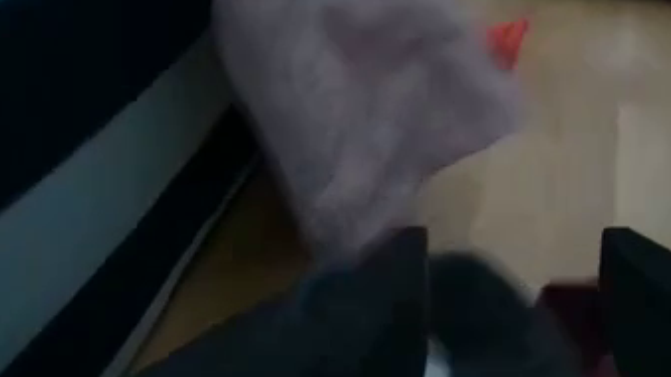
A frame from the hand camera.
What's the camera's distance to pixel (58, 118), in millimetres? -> 230
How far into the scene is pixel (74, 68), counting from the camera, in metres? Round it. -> 0.23
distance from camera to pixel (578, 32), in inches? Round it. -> 21
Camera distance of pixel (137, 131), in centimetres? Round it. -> 28
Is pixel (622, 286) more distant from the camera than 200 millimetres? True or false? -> false
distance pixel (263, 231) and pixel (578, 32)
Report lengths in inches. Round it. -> 13
